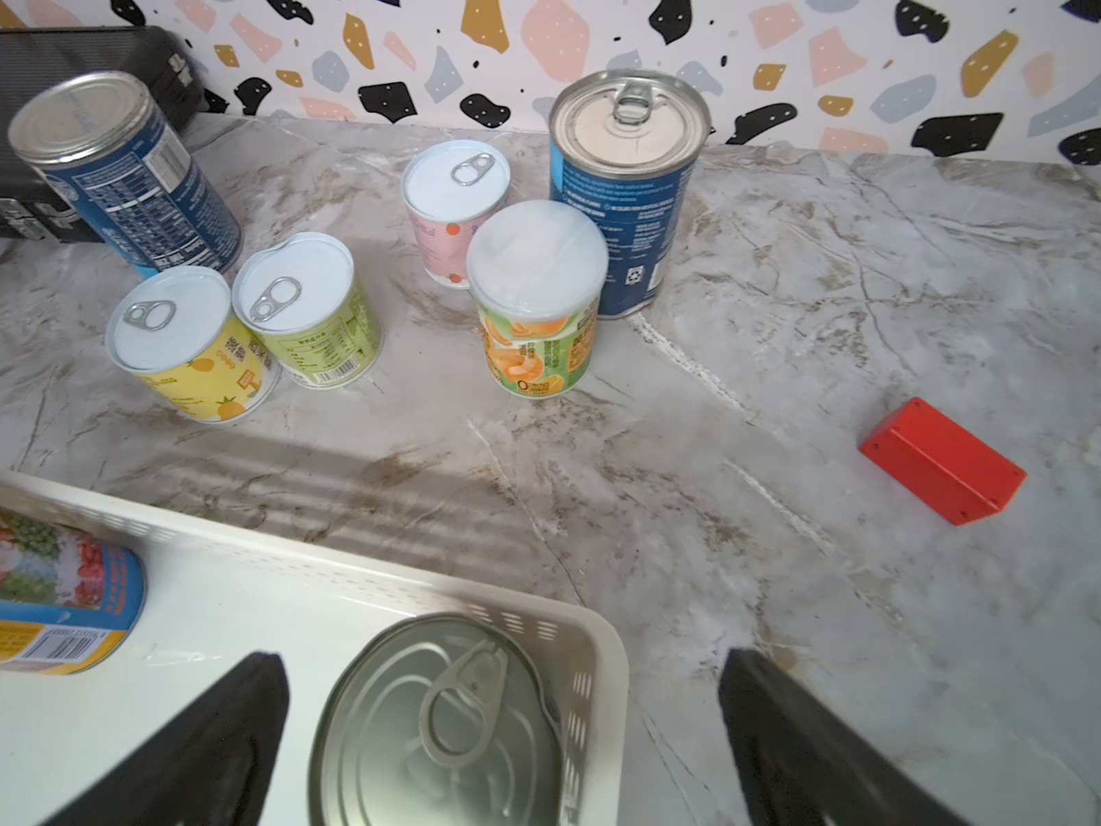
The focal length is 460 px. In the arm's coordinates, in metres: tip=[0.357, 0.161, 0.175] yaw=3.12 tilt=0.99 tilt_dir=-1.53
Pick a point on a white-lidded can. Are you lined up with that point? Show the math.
White-lidded can: at (298, 297)
Going straight down, the gripper lands at: (526, 683)
Offset right in the image ≈ -0.138 m
Offset up in the image ≈ 0.191 m
Image right, in the arm's axes = (cos(yaw), sin(yaw)) = (cos(3.12), sin(3.12)) = (-1.000, 0.022)
Image up, in the arm's axes = (-sin(yaw), cos(yaw)) = (-0.022, -1.000)
Move = offset right × image right + offset up × image up = -0.138 × (-1.000, 0.022) + 0.191 × (-0.022, -1.000) = (0.134, -0.194) m
New position = tip + move = (0.357, 0.161) + (0.134, -0.194) = (0.491, -0.033) m
Length of the move = √(0.134² + (-0.194)²) = 0.236 m
Lined up (within 0.02 m)? 0.236 ≥ 0.02, so no
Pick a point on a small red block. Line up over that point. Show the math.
Small red block: at (949, 469)
Going straight down, the gripper lands at: (526, 683)
Offset right in the image ≈ 0.214 m
Offset up in the image ≈ 0.094 m
Image right, in the arm's axes = (cos(yaw), sin(yaw)) = (cos(3.12), sin(3.12)) = (-1.000, 0.022)
Image up, in the arm's axes = (-sin(yaw), cos(yaw)) = (-0.022, -1.000)
Move = offset right × image right + offset up × image up = 0.214 × (-1.000, 0.022) + 0.094 × (-0.022, -1.000) = (-0.216, -0.089) m
New position = tip + move = (0.357, 0.161) + (-0.216, -0.089) = (0.141, 0.072) m
Length of the move = √((-0.216)² + (-0.089)²) = 0.234 m
Lined up before the move (within 0.02 m)? 0.234 ≥ 0.02, so no
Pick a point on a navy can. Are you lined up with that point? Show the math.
Navy can: at (91, 133)
Going straight down, the gripper lands at: (526, 683)
Offset right in the image ≈ -0.263 m
Offset up in the image ≈ 0.274 m
Image right, in the arm's axes = (cos(yaw), sin(yaw)) = (cos(3.12), sin(3.12)) = (-1.000, 0.022)
Image up, in the arm's axes = (-sin(yaw), cos(yaw)) = (-0.022, -1.000)
Move = offset right × image right + offset up × image up = -0.263 × (-1.000, 0.022) + 0.274 × (-0.022, -1.000) = (0.257, -0.280) m
New position = tip + move = (0.357, 0.161) + (0.257, -0.280) = (0.614, -0.119) m
Length of the move = √(0.257² + (-0.280)²) = 0.380 m
Lined up (within 0.02 m)? 0.380 ≥ 0.02, so no
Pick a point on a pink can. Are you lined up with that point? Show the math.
Pink can: at (458, 176)
Going straight down, the gripper lands at: (526, 683)
Offset right in the image ≈ -0.045 m
Offset up in the image ≈ 0.285 m
Image right, in the arm's axes = (cos(yaw), sin(yaw)) = (cos(3.12), sin(3.12)) = (-1.000, 0.022)
Image up, in the arm's axes = (-sin(yaw), cos(yaw)) = (-0.022, -1.000)
Move = offset right × image right + offset up × image up = -0.045 × (-1.000, 0.022) + 0.285 × (-0.022, -1.000) = (0.039, -0.286) m
New position = tip + move = (0.357, 0.161) + (0.039, -0.286) = (0.396, -0.125) m
Length of the move = √(0.039² + (-0.286)²) = 0.289 m
Lined up (within 0.02 m)? 0.289 ≥ 0.02, so no
